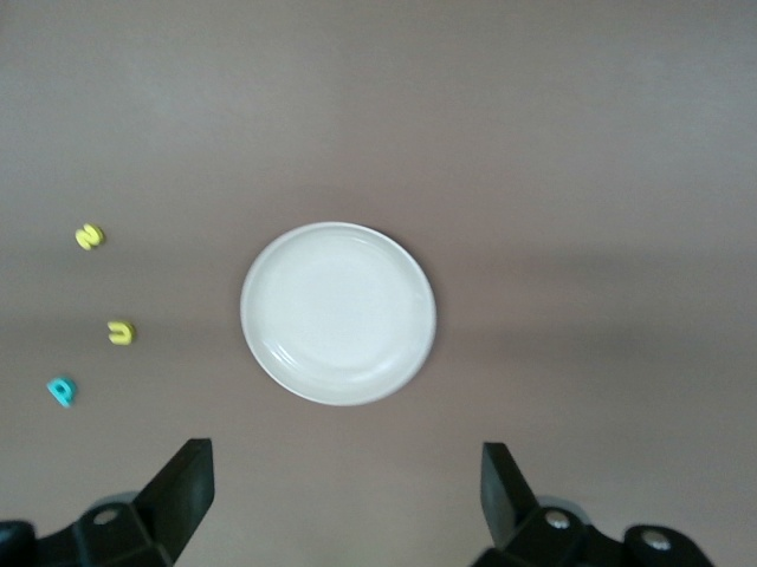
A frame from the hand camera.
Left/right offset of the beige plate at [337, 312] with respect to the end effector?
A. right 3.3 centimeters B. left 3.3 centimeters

B. left 3.3 centimeters

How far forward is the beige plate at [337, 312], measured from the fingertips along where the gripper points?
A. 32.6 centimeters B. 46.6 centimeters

A. 32.6 centimeters

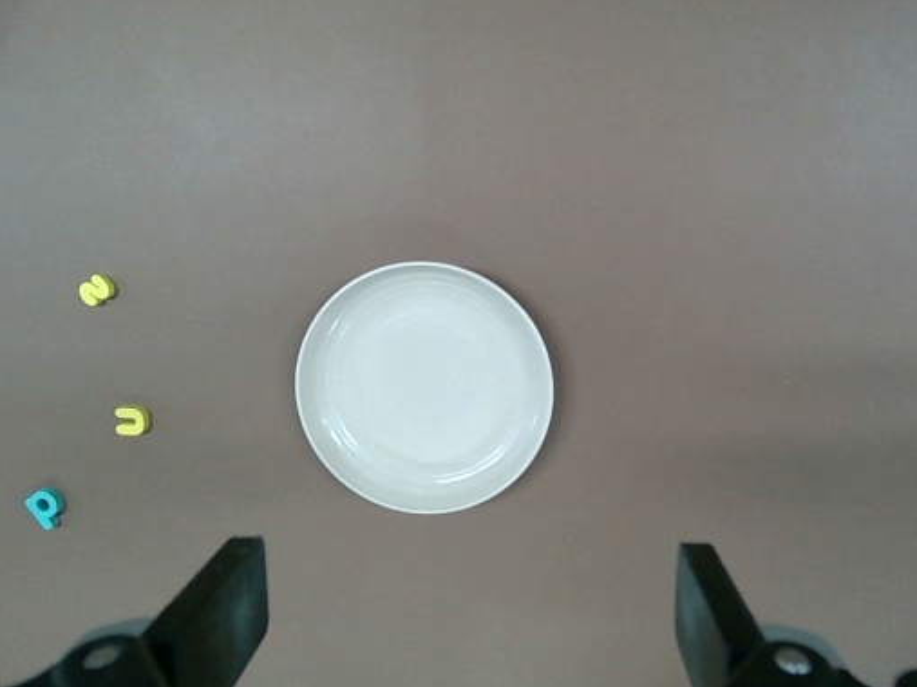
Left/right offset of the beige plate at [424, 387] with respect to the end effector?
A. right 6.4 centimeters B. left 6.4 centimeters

B. left 6.4 centimeters

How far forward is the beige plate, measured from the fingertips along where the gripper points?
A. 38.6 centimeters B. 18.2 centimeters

A. 38.6 centimeters

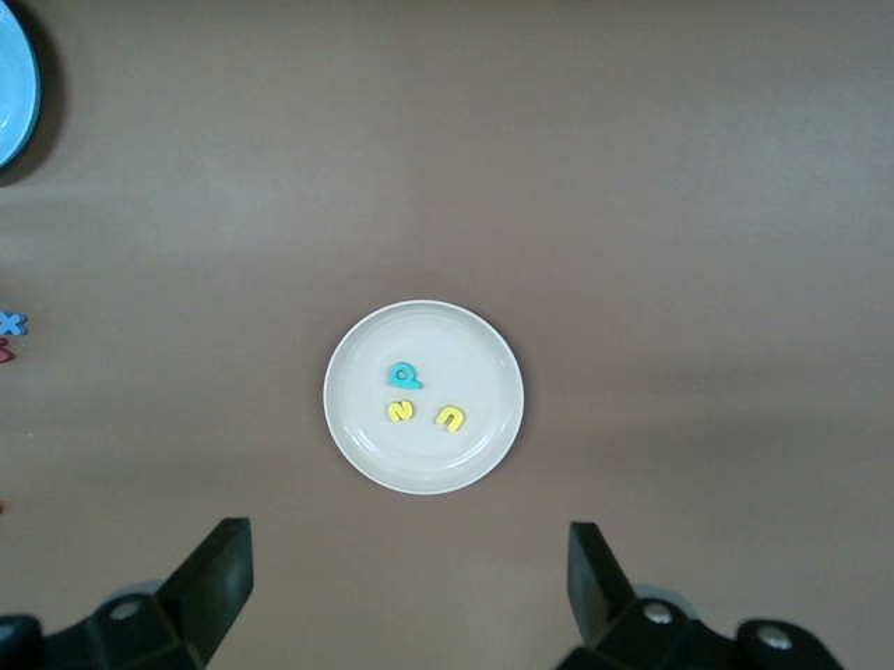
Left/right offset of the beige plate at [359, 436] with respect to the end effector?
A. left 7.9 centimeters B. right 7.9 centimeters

A. left 7.9 centimeters

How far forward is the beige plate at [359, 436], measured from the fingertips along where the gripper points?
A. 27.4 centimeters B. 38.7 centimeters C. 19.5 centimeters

B. 38.7 centimeters

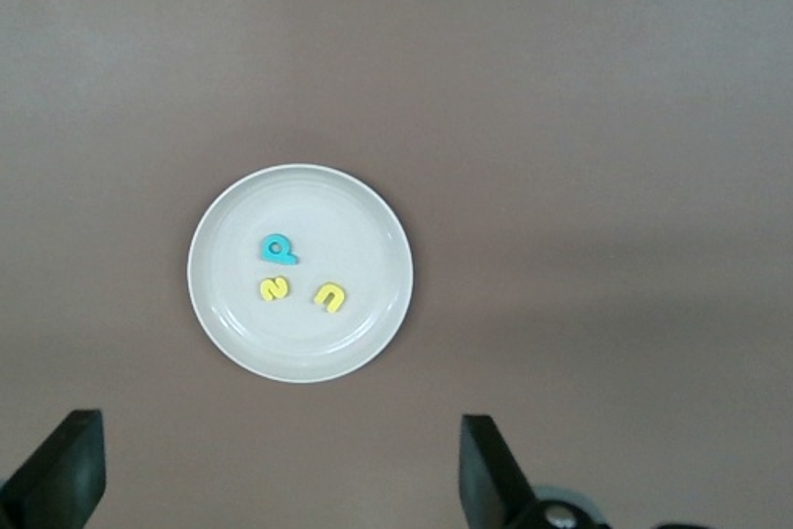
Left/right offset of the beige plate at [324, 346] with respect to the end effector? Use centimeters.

right 1.2 centimeters

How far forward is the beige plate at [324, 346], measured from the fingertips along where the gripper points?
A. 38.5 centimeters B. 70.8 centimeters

A. 38.5 centimeters

